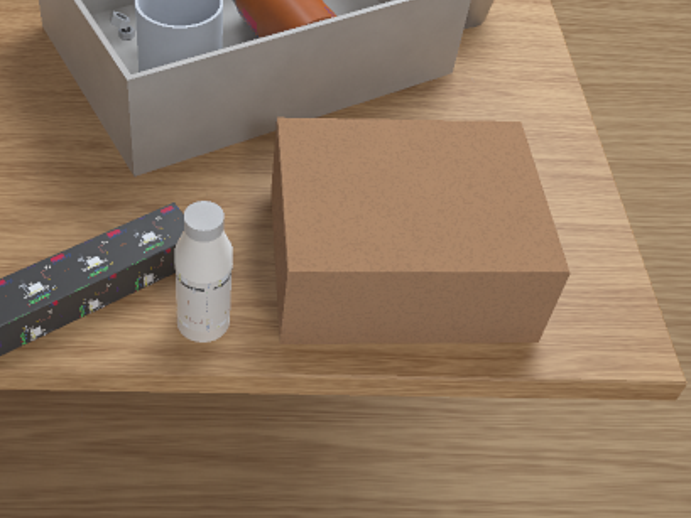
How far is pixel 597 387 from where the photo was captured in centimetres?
82.2

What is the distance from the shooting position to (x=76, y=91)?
971 mm

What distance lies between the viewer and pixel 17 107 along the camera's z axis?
37.28 inches

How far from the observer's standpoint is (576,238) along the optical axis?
0.917m

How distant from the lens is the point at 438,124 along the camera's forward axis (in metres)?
0.855

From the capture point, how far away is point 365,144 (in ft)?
2.715

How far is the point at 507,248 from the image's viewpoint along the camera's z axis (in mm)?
768

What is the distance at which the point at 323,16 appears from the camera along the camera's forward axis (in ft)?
3.174

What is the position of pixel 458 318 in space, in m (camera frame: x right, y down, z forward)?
(0.093, 0.048, 0.793)

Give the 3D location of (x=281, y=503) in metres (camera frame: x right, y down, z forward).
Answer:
(-0.094, 0.356, 1.403)

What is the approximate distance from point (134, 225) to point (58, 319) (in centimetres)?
10.4

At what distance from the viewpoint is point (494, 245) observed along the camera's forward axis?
2.521ft

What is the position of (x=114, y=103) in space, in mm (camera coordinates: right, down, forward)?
(-217, -146, 877)
